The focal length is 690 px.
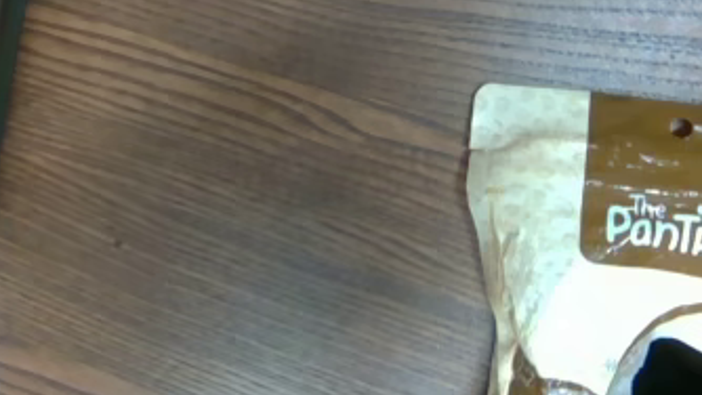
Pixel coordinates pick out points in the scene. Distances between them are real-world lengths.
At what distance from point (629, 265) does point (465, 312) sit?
72mm

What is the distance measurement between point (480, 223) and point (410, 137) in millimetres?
45

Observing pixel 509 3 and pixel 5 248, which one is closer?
pixel 509 3

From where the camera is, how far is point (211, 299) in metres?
0.317

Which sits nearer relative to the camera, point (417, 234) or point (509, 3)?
point (509, 3)

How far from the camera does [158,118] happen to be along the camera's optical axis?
30.2cm

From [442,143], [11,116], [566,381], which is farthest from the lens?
[11,116]

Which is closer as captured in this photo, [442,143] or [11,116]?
[442,143]

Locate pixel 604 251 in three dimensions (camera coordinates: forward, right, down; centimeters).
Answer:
(25.8, 9.2, 1.9)

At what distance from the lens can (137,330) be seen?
326 millimetres

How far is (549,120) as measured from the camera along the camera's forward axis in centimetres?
27.0

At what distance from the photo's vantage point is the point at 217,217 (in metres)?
0.308

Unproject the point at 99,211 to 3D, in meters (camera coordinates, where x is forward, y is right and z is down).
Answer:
(0.316, -0.118, 0.006)

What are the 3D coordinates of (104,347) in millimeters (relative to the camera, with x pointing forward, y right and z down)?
(330, -119, 72)

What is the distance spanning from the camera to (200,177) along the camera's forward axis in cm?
30.6

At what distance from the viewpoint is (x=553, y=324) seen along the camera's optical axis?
0.261 meters

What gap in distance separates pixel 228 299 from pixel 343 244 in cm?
6.0

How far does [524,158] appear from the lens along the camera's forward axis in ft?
0.882

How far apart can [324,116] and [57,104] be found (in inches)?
4.98

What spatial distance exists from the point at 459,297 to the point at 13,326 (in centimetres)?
21.7

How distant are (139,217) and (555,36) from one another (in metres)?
0.198

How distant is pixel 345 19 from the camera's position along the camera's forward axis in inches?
11.12

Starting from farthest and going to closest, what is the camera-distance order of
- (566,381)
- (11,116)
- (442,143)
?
(11,116)
(442,143)
(566,381)
